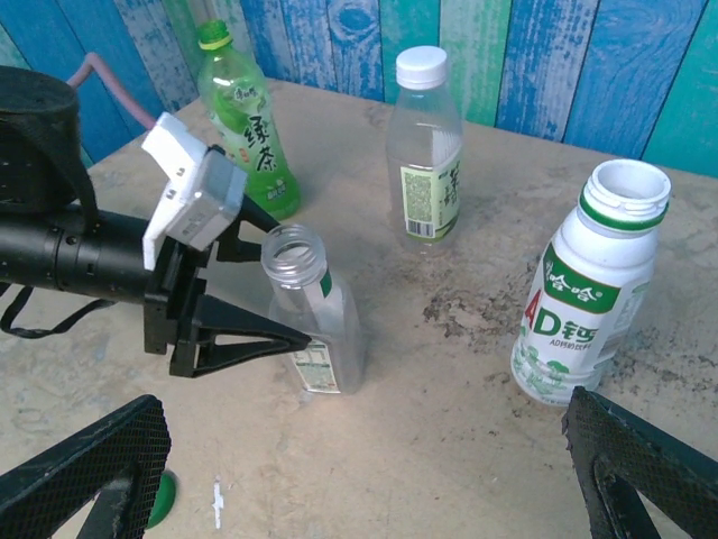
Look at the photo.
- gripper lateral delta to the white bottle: Right by 12.7 cm.
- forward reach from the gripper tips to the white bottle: 14.5 cm.
